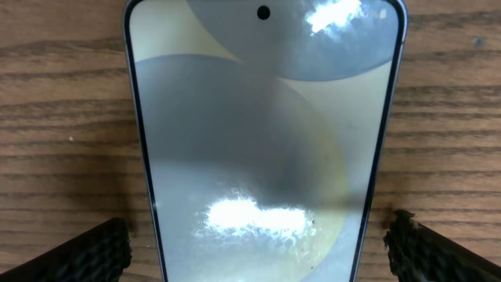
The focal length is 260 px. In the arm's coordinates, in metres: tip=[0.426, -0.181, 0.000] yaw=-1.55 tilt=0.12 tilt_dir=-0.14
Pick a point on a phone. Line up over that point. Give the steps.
Phone: pixel (263, 74)
Going straight down, the gripper lands at: (248, 231)
Error right in the picture ≈ 0.004 m
Error up in the picture ≈ 0.057 m
Picture right, in the arm's axes = (cos(yaw), sin(yaw)) = (cos(-1.55), sin(-1.55)) = (0.021, -1.000)
Picture up, in the arm's axes = (-sin(yaw), cos(yaw)) = (1.000, 0.021)
Move = error right · picture right + error up · picture up = 0.004 · (0.021, -1.000) + 0.057 · (1.000, 0.021) = (0.057, -0.003) m
Target = tip + move = (0.426, -0.181) + (0.057, -0.003) = (0.483, -0.184) m
Length of the move = √(0.057² + (-0.003)²) = 0.057 m
Lined up to begin with (within 0.02 m)? 0.057 ≥ 0.02, so no
